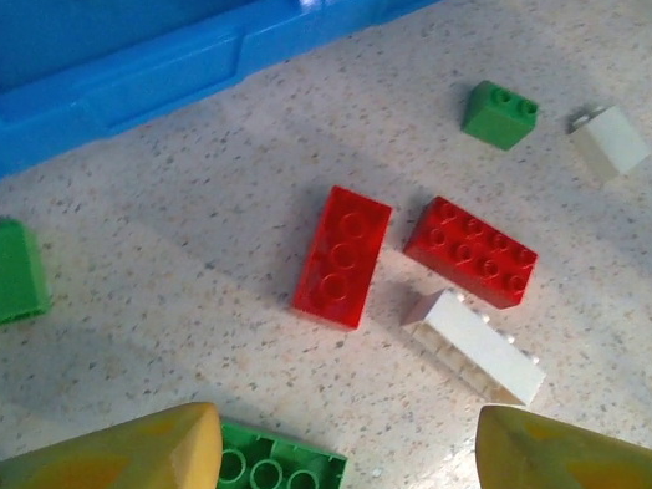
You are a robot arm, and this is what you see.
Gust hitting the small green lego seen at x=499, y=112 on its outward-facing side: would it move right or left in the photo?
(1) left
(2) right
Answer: (1) left
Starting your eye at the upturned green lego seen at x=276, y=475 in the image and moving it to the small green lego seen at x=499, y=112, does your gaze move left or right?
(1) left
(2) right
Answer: (2) right
